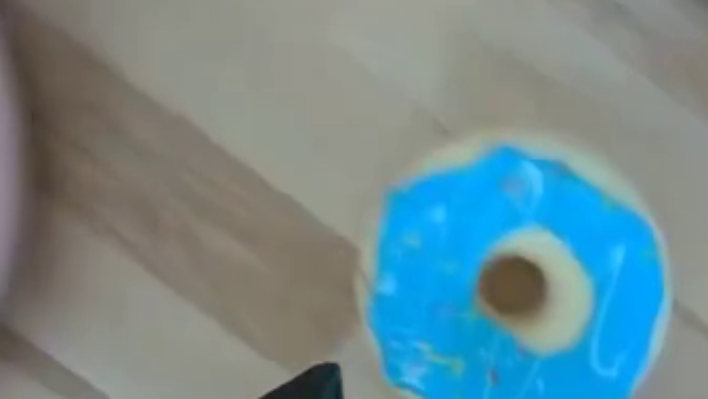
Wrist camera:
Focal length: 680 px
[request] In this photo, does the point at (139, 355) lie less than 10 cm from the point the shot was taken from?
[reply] no
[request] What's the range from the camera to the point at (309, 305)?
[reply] ~21.1 cm
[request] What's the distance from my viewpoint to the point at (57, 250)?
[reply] ~23.3 cm
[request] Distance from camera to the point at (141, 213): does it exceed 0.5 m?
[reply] no
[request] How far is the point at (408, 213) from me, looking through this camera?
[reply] ~17.1 cm
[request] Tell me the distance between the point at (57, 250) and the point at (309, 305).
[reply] ~8.2 cm
